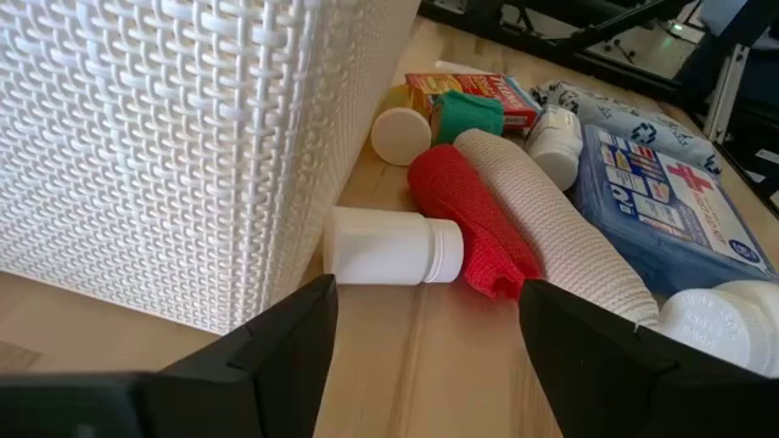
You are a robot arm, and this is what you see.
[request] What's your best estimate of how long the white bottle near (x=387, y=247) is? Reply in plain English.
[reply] About 7.4 centimetres, I think.
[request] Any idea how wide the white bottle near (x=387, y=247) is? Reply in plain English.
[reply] Around 3.8 centimetres, I'd say.
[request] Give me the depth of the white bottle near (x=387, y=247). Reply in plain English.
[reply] The camera is 19.9 centimetres from the white bottle near (x=387, y=247).
